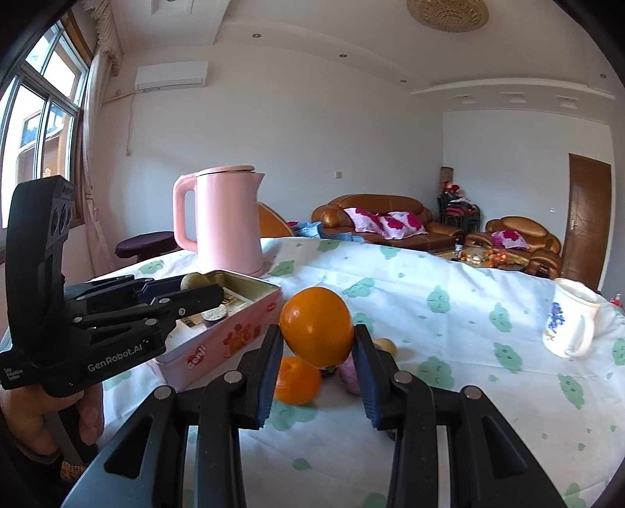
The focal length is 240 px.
### Before I do anything, I need to know how wide the orange seen at (315,320) is. Reply in plain English.
It measures about 1.3 inches.

